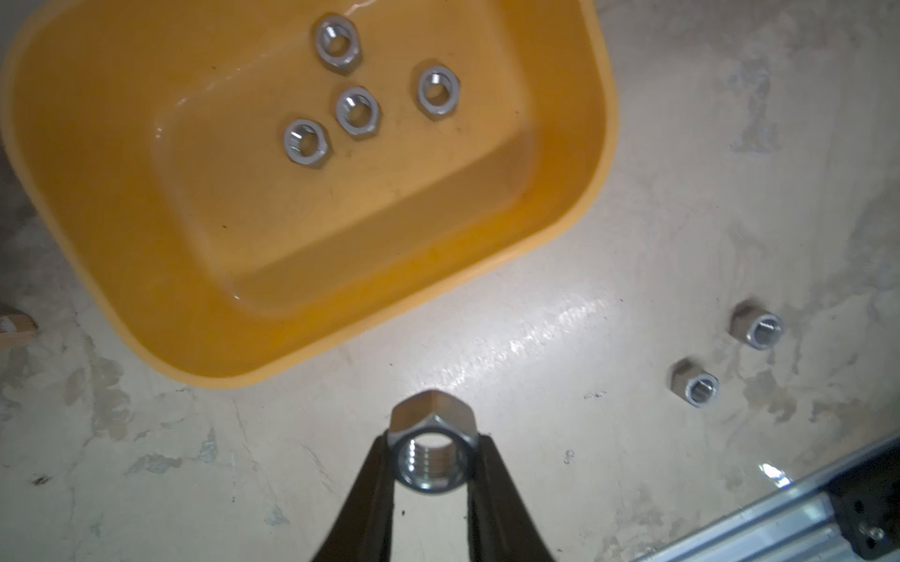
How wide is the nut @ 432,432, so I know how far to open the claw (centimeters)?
2.4
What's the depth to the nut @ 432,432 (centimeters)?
8.2
